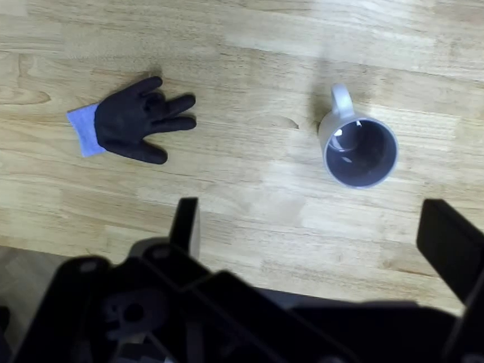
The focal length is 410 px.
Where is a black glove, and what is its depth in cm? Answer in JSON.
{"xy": [129, 120], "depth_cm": 59.4}
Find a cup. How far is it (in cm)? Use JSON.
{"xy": [360, 151], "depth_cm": 57.5}
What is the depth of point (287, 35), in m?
0.558
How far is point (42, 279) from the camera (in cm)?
155.8
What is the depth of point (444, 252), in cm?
14.1
